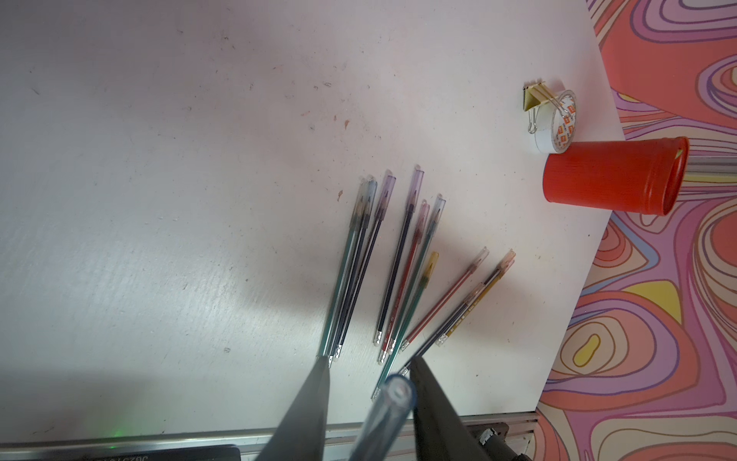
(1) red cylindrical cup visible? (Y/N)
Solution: Y
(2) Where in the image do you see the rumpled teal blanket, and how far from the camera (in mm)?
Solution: I can't spot any rumpled teal blanket.
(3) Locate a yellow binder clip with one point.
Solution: (534, 100)
